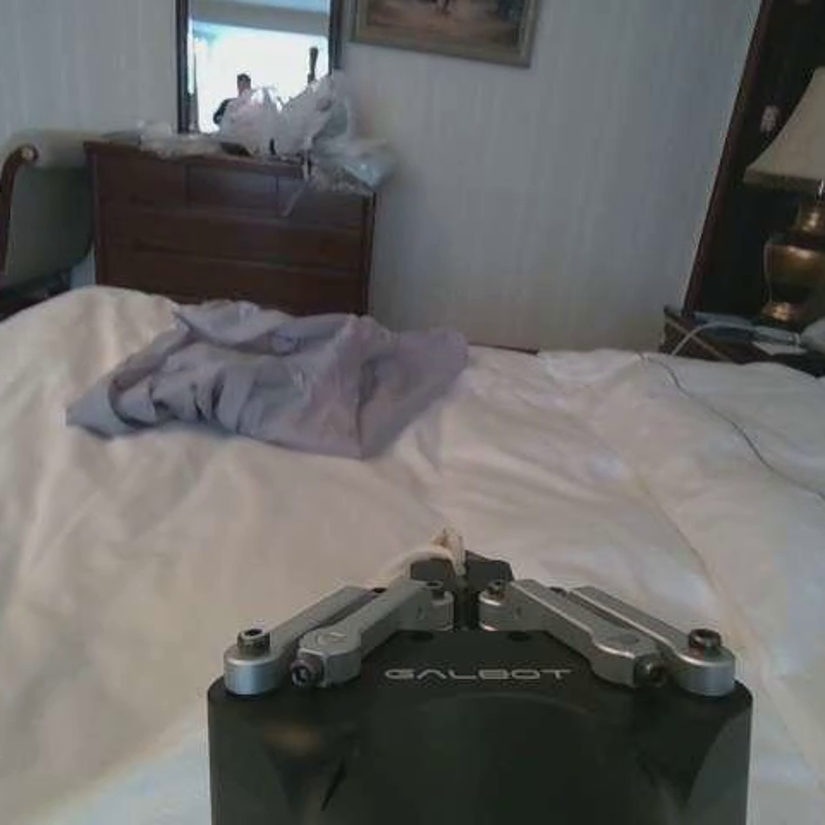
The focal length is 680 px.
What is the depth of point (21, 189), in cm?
251.3
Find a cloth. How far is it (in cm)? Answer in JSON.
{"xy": [332, 385], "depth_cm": 95.2}
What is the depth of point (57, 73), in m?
2.995
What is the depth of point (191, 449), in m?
0.824
